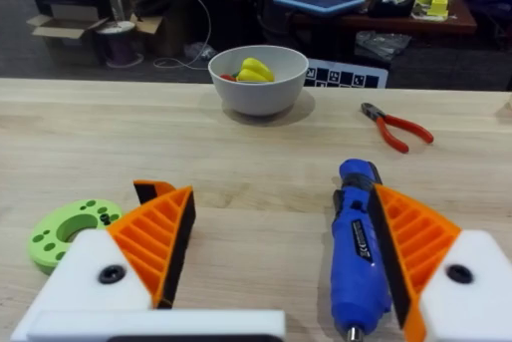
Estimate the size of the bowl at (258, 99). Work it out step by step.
True span ≈ 13.0 cm
Opposite edges: (212, 80), (304, 80)
Span in pixels = 304 − 212 = 92 px
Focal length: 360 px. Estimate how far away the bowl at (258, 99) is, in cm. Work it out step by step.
Distance from the camera = focal length × true span ÷ span in pixels = 360 × 13.0 ÷ 92 = 50.9 cm
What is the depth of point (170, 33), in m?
3.166
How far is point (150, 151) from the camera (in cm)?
49.6
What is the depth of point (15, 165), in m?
0.474
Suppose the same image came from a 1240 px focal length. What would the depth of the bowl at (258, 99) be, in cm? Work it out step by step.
Distance from the camera = focal length × true span ÷ span in pixels = 1240 × 13.0 ÷ 92 = 175.2 cm
